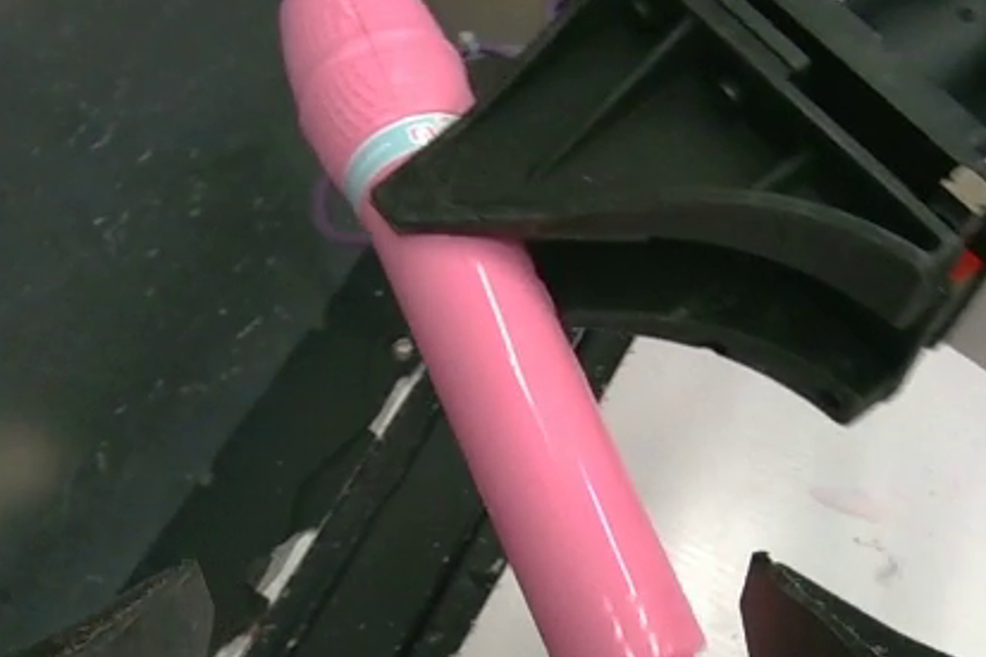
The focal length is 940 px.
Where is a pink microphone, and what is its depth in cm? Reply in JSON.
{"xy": [376, 72], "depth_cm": 22.9}
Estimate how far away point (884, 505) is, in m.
0.489
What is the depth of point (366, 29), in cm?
23.2
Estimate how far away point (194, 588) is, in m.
0.146
